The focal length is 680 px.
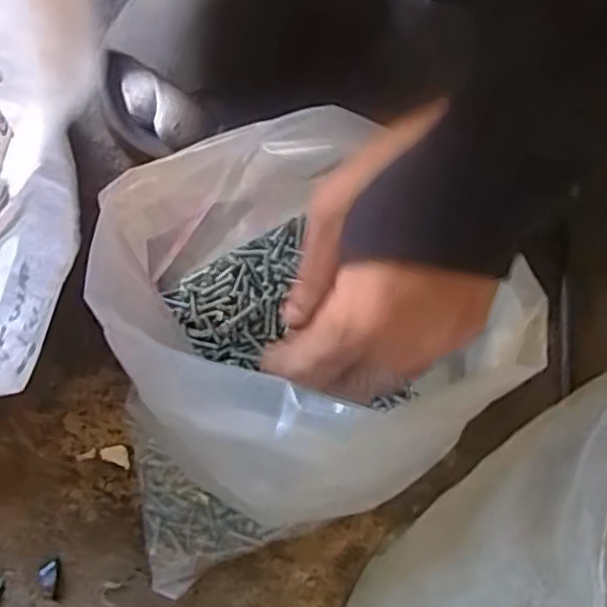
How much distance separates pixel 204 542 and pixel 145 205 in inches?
7.53

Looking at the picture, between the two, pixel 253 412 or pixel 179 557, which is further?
pixel 179 557

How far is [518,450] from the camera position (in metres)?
0.306

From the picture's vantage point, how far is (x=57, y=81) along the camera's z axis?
0.229 meters

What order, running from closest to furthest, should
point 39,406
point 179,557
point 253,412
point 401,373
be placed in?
point 401,373 < point 253,412 < point 179,557 < point 39,406

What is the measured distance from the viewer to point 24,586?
1.268 ft

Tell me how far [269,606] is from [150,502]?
0.292 feet

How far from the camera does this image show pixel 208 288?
0.419 m

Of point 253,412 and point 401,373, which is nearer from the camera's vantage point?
point 401,373

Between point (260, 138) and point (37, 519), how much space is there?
255mm

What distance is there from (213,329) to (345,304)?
0.191m

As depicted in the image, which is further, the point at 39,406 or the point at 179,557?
the point at 39,406

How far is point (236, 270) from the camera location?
0.420 m

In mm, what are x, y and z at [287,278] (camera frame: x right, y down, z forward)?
(-11, -16, 414)

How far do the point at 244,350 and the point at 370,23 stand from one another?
283mm

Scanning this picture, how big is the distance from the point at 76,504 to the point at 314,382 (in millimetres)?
217

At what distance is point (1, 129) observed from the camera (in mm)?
474

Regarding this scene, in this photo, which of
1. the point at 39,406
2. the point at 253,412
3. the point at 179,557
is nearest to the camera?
the point at 253,412

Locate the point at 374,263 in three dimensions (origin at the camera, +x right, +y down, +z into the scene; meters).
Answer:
(0.023, -0.014, 0.229)

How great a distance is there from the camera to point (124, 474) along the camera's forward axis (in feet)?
1.362

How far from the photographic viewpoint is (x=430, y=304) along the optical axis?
9.31 inches

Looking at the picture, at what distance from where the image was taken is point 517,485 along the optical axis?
287 mm

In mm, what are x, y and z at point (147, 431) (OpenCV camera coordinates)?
(-91, 73, 397)
